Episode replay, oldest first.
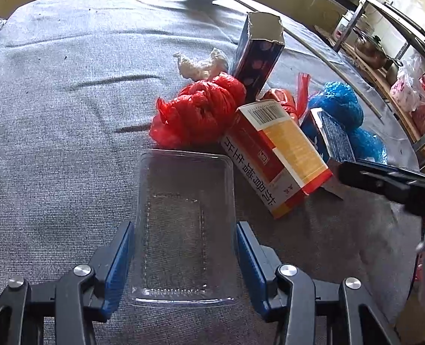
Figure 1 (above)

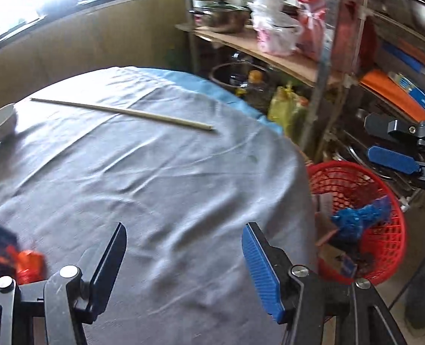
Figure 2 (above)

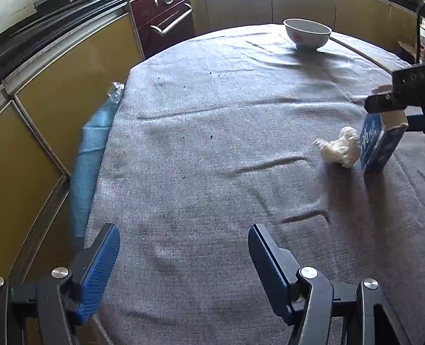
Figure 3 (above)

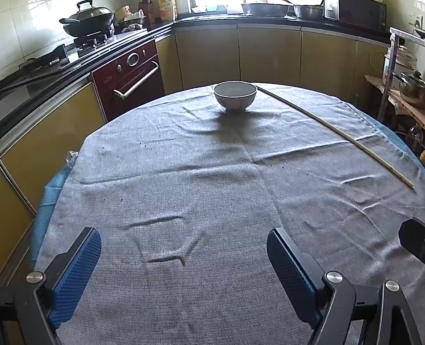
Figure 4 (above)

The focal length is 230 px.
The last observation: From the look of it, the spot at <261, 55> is 135.8 centimeters from the camera.
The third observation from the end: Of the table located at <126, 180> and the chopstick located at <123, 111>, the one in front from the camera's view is the table.
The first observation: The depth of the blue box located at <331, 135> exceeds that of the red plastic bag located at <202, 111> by 3.3 centimeters.
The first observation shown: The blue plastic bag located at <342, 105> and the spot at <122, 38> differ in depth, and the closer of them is the blue plastic bag located at <342, 105>.
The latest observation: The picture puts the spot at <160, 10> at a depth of 155.9 centimeters.
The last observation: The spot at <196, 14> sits 163.3 centimeters from the camera.
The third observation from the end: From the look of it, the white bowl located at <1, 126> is 34.2 centimeters from the camera.
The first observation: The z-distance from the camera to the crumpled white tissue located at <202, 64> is 23.3 centimeters.
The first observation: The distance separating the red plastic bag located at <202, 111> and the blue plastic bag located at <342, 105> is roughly 18.9 centimeters.
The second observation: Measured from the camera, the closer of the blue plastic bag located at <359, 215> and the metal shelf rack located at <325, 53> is the blue plastic bag.
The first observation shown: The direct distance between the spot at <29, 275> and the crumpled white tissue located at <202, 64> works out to 25.8 centimeters.
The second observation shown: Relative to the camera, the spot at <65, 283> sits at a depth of 6.2 centimeters.
